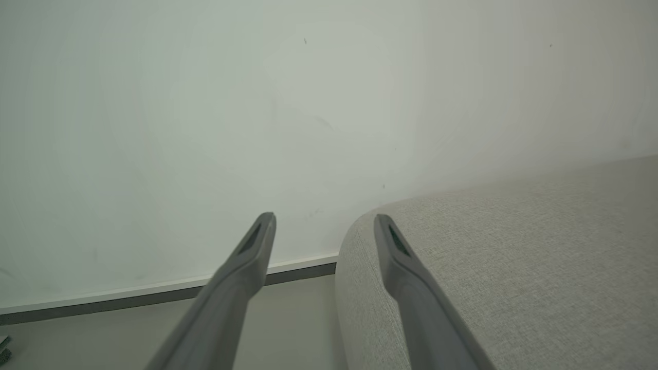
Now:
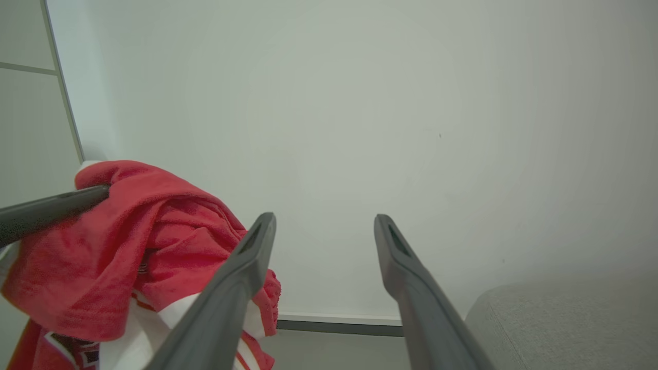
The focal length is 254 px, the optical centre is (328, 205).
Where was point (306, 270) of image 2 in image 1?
[164, 230]
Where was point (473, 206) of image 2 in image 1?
[351, 136]
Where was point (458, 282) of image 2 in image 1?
[342, 221]
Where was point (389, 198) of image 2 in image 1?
[256, 128]
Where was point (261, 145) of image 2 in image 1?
[54, 52]
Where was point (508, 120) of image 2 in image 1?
[384, 28]
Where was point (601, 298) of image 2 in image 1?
[470, 218]
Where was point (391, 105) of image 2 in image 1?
out of view
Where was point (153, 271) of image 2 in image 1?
out of view
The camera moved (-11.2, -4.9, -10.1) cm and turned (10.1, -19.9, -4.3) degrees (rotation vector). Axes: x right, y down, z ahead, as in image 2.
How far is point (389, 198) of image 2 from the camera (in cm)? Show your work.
Same point in image 1: (256, 128)
Lens distortion: small
Corrected for the turn = (256, 128) rotated by (-10.1, 19.9, 4.3) degrees = (351, 175)
Shift in x = 351 - 389 = -38 px
Pixels from centre = 351 - 328 = 23 px
Depth = (focal length * move right - pixels from centre * move ahead) / shift = (254 * (-11.2) - 23 * (-10.1)) / (-38) = (-2844.8 - (-232.3)) / (-38) = -2612.5 / (-38) = 68.8 cm
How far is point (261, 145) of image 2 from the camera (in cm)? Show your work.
Same point in image 1: (54, 52)
Lens distortion: too large to triangulate
Depth: about 71.4 cm
